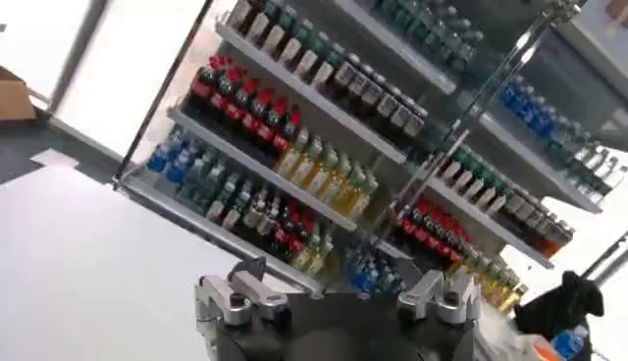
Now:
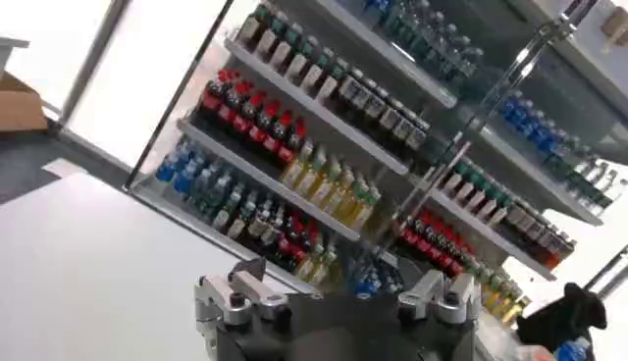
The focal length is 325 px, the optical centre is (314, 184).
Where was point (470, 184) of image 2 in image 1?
[469, 173]
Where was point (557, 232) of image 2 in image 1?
[556, 220]
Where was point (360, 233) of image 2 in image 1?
[357, 223]
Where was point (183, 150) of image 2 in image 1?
[175, 139]
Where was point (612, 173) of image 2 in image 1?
[613, 160]
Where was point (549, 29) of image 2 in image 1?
[553, 11]
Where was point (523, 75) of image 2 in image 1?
[523, 61]
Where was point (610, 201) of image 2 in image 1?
[610, 188]
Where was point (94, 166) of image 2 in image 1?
[85, 156]
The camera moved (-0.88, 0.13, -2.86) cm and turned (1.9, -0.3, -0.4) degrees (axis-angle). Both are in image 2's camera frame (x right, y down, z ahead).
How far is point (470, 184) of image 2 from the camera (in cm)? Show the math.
Match in image 1: (469, 173)
Lens distortion: small
Without the rotation = (469, 173) rotated by (-1.9, 0.3, 0.4) degrees = (471, 185)
Disparity in x = 471 - 470 = 1 px, too small to triangulate
Depth by eye ≈ 144.1 cm
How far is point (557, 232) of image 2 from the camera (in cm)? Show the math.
Match in image 1: (556, 220)
Lens distortion: small
Without the rotation = (556, 220) rotated by (-1.9, 0.3, 0.4) degrees = (559, 233)
Disparity in x = 559 - 557 = 2 px, too small to triangulate
Depth by eye ≈ 154.5 cm
